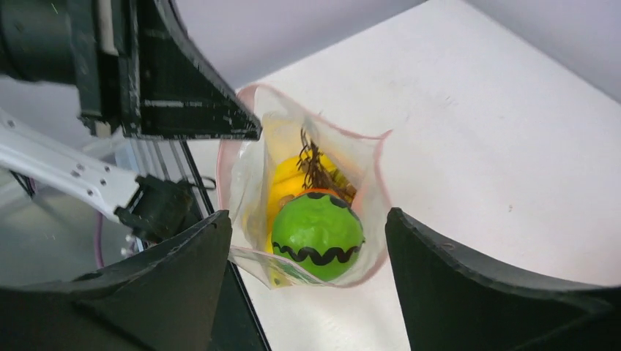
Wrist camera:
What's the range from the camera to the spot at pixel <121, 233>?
0.544 m, roughly.
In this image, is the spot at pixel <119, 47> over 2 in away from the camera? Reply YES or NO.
YES
